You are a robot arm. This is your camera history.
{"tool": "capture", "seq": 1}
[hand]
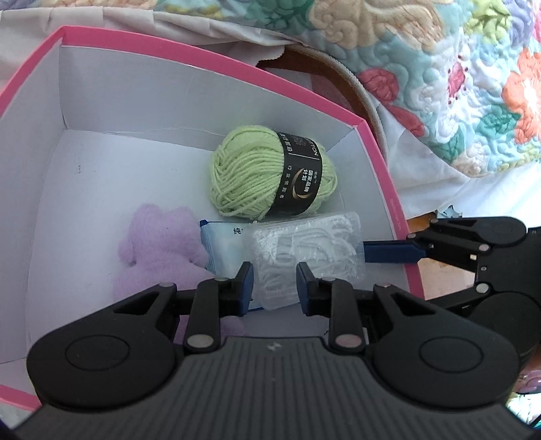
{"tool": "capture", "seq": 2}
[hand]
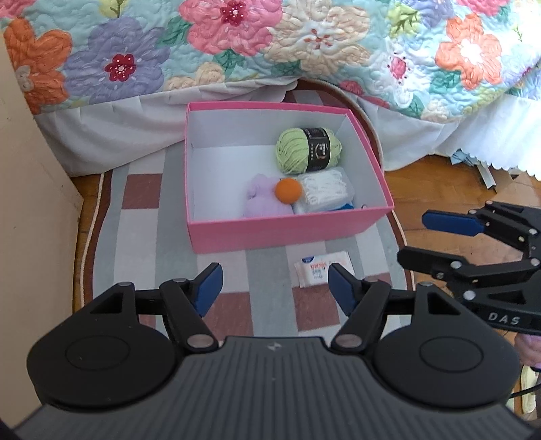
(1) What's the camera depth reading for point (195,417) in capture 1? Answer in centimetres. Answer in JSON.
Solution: {"answer_cm": 3}
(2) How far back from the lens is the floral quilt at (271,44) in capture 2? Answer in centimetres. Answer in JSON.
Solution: {"answer_cm": 32}
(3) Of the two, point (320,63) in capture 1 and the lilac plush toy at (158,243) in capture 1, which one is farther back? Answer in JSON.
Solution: {"answer": "point (320,63) in capture 1"}
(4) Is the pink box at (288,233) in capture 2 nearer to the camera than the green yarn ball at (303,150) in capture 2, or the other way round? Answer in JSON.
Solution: {"answer": "pink box"}
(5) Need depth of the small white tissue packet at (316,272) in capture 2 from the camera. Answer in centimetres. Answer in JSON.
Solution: {"answer_cm": 36}
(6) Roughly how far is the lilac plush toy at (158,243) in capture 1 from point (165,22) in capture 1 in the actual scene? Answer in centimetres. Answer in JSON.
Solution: {"answer_cm": 19}
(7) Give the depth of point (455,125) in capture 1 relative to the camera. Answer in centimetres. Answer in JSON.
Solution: {"answer_cm": 23}
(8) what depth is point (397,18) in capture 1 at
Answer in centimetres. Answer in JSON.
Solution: {"answer_cm": 14}
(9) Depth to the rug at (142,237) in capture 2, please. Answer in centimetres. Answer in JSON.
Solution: {"answer_cm": 35}
